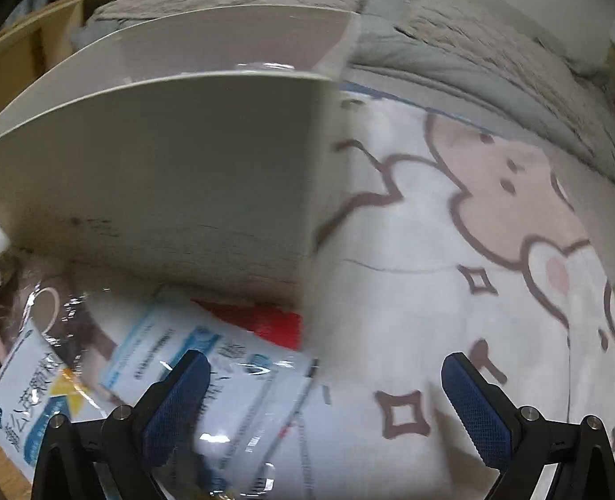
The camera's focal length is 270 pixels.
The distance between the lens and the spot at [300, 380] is 102 mm.
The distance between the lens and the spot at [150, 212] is 91 mm.
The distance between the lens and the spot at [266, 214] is 87 mm.
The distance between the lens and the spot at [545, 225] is 213 mm.
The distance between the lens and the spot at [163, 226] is 98 mm.
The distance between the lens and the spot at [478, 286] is 158 mm.
